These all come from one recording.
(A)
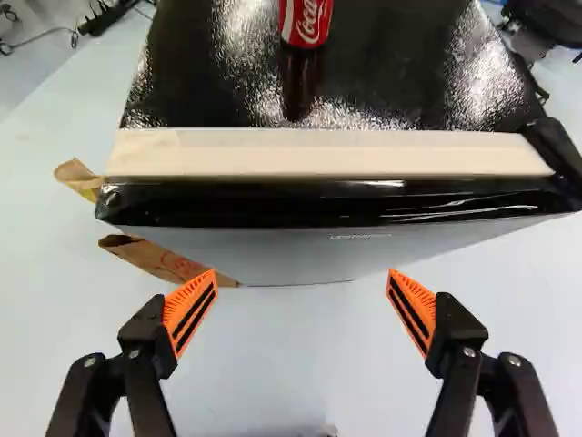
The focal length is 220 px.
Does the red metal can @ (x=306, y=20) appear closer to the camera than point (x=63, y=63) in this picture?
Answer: yep
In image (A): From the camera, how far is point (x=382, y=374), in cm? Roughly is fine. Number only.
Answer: 85
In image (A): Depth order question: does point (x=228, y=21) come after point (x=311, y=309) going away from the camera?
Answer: nope
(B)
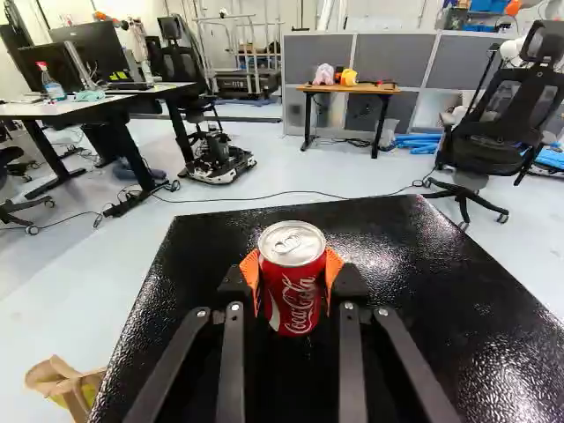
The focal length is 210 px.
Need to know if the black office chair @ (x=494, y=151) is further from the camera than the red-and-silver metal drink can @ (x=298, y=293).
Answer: yep
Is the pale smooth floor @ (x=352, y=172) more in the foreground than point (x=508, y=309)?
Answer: nope
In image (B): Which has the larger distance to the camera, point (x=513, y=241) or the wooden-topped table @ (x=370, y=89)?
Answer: wooden-topped table @ (x=370, y=89)
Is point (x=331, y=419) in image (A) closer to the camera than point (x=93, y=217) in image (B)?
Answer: yep
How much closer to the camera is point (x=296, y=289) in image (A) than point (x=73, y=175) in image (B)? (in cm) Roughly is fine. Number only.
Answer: 129
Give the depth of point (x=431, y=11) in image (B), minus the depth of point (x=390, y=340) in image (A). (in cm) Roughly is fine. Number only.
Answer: 432
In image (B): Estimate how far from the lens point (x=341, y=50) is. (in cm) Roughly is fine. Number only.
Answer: 234
